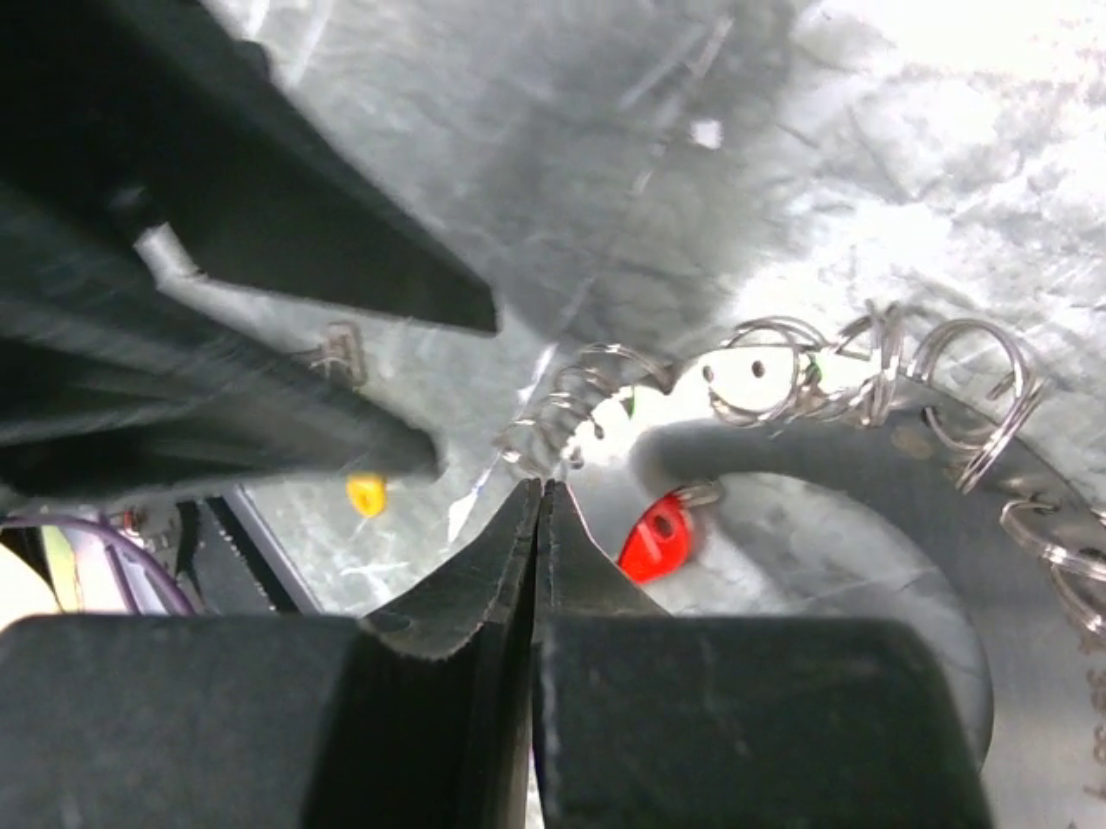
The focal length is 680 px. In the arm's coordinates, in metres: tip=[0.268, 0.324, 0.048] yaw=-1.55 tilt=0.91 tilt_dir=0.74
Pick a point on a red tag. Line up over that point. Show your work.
Red tag: at (659, 544)
Spot straight below the gripper: (618, 464)
Gap right in the image: about 0.013 m
Gap up in the image: about -0.017 m
Image right, in the arm's axes = (cos(yaw), sin(yaw)) = (cos(-1.55), sin(-1.55)) = (0.021, -1.000)
Image up, in the arm's axes = (-sin(yaw), cos(yaw)) = (1.000, 0.021)
Move = gap right * image right + gap up * image up = 0.013 * (0.021, -1.000) + (-0.017) * (1.000, 0.021) = (-0.017, -0.013) m
New position = tip + move = (0.268, 0.324) + (-0.017, -0.013) = (0.251, 0.311) m
Length of the move = sqrt((-0.017)^2 + (-0.013)^2) = 0.021 m
Lined up before the move (within 0.02 m)? 0.021 >= 0.02, so no
